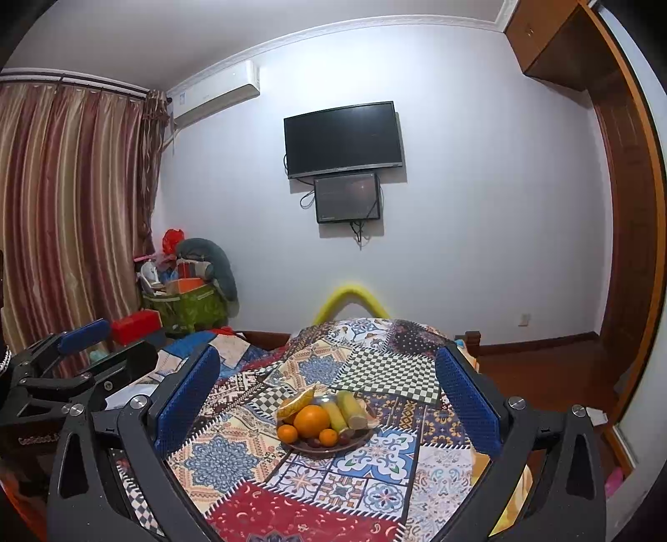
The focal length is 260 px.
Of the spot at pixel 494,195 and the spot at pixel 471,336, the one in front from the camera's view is the spot at pixel 471,336.
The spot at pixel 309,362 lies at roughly 2.3 feet from the camera.
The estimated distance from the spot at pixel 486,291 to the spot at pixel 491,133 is 3.4 feet.
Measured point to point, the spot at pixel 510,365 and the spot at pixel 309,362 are 4.9 feet apart.
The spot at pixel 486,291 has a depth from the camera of 4.8 feet.
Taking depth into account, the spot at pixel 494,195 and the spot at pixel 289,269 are 4.8 feet apart.
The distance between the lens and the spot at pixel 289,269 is 5.8 feet.
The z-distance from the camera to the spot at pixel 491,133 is 3.9 feet.
